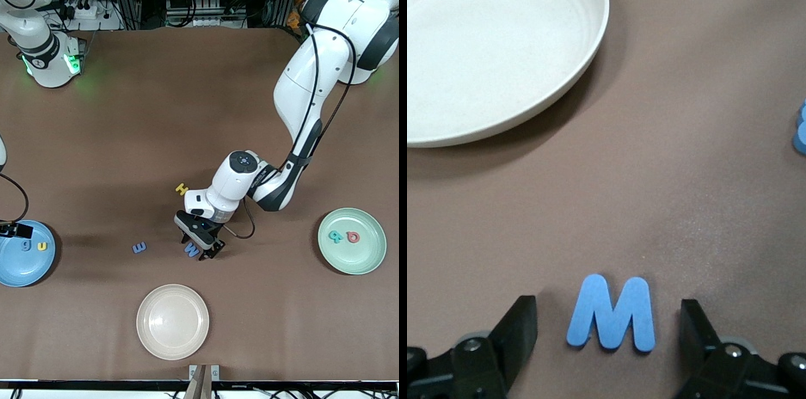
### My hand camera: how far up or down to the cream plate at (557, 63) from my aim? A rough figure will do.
up: 14 centimeters

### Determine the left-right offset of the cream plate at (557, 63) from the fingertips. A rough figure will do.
left: 4 centimeters

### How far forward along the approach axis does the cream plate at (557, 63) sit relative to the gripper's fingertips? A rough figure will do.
~7 centimeters

